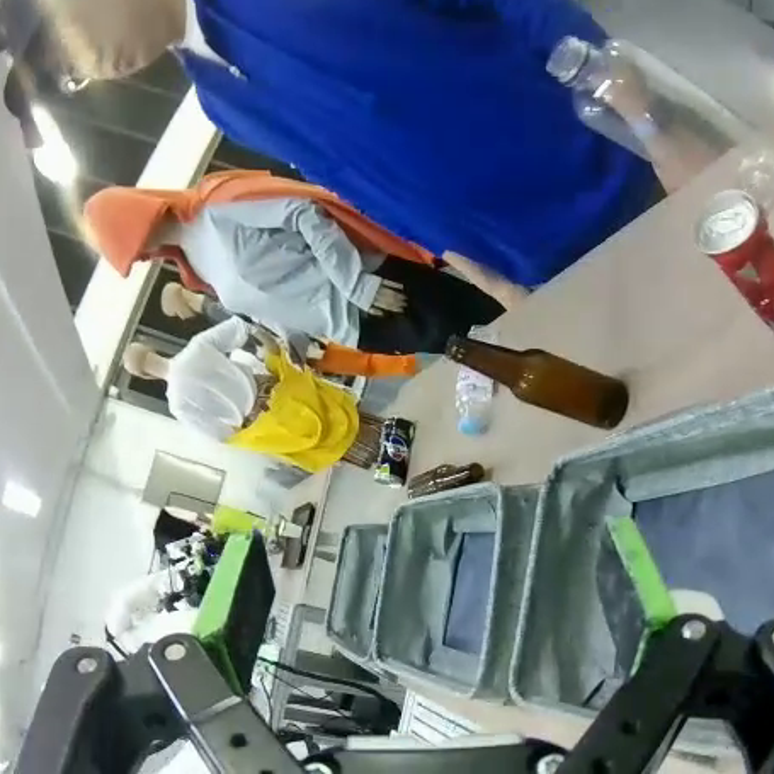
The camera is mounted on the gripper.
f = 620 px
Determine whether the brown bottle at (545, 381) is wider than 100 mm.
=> No
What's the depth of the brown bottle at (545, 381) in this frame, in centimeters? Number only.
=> 57.1
